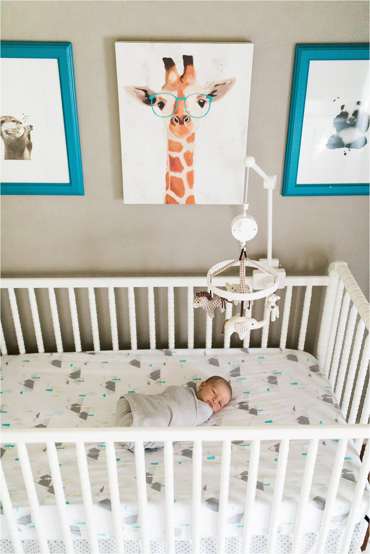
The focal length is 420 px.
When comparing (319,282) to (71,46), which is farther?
(319,282)

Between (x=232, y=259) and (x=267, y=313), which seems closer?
(x=267, y=313)

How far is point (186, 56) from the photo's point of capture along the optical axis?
150 centimetres

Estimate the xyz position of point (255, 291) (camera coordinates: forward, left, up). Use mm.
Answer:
(1868, -312, -66)

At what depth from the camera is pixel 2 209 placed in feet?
5.71

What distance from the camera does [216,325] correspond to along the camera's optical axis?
1959mm

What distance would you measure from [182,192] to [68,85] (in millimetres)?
572

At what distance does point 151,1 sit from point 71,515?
169 centimetres

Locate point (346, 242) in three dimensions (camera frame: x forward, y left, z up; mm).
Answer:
(1816, -699, 150)

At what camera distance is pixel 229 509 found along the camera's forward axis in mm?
1221

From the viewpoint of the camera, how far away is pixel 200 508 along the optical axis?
3.77 feet

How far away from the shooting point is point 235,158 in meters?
1.63

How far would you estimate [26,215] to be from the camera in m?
1.75

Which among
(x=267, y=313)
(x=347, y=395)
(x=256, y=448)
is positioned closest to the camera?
(x=256, y=448)

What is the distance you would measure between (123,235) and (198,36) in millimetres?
809

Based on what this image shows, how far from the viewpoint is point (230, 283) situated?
1.76m

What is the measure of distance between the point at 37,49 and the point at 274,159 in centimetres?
97

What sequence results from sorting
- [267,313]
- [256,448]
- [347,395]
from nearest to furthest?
[256,448], [267,313], [347,395]

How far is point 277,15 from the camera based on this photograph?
4.88ft

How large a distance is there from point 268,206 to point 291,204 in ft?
1.04

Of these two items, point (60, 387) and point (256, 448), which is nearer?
point (256, 448)

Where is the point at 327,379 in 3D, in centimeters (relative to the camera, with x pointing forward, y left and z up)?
(171, -58, -42)

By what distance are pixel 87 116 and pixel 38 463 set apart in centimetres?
125
